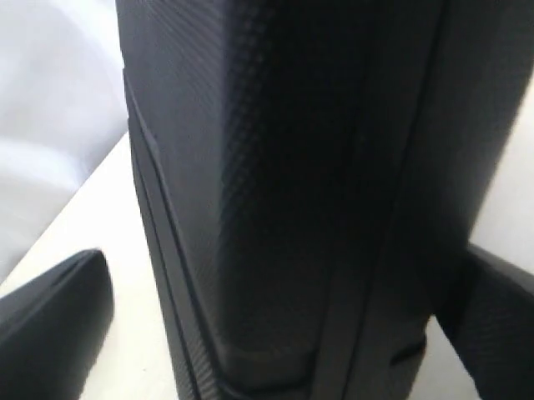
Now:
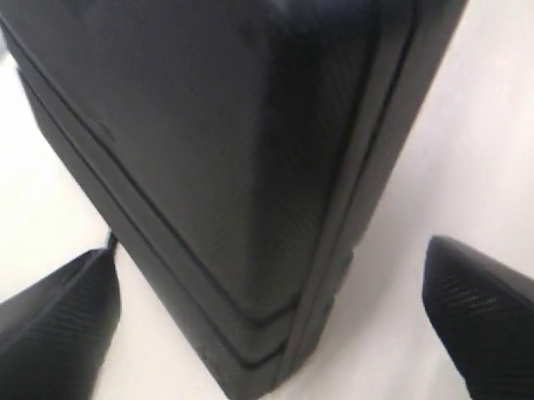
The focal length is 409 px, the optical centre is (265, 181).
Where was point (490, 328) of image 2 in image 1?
on the gripper
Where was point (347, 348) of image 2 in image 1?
out of view
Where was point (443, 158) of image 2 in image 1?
out of view
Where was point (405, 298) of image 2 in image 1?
out of view
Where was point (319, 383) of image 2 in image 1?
out of view
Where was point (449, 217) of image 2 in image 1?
out of view
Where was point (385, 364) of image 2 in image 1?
out of view
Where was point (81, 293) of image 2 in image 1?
on the gripper
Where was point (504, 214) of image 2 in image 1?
out of view
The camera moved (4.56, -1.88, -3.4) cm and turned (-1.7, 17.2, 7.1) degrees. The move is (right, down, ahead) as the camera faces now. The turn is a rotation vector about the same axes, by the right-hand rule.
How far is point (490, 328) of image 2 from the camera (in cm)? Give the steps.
Same point in image 1: it moves with the camera, so can't triangulate
Depth by eye: about 8.8 cm
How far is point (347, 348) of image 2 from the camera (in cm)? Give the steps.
Same point in image 1: out of view, so can't triangulate
Depth by eye: about 23.1 cm
